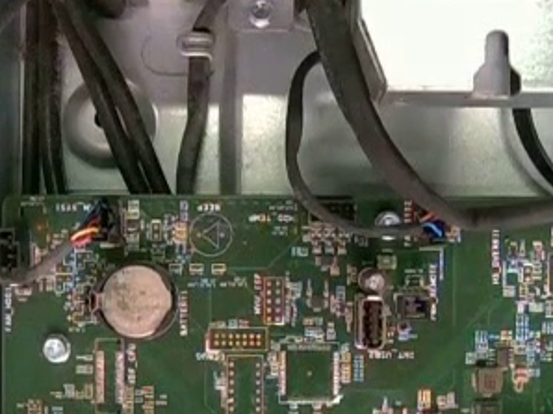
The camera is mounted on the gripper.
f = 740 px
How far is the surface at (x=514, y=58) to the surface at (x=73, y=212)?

5.2 in

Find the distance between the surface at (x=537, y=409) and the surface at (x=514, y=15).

4.8 in

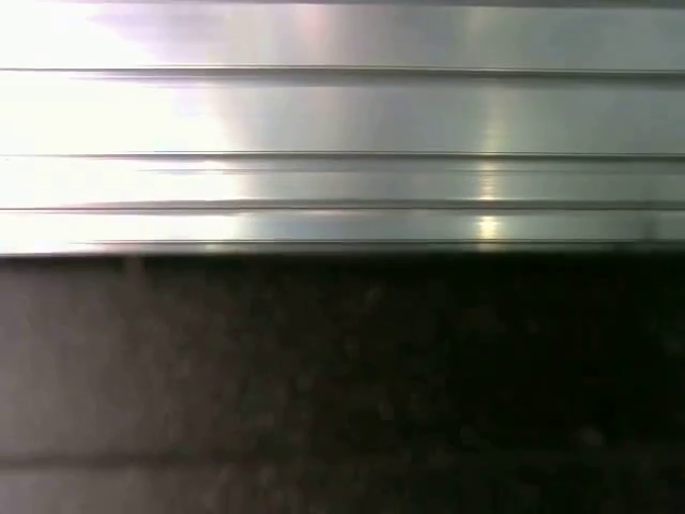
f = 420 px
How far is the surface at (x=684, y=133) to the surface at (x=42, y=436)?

11.4 in

